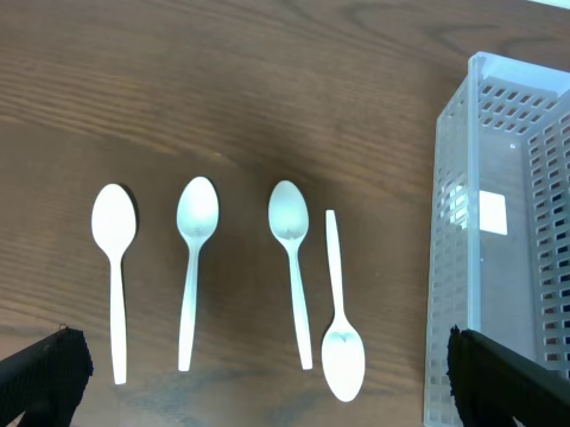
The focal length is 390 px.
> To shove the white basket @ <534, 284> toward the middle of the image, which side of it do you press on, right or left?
Right.
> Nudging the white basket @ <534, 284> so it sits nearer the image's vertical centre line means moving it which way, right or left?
Left.
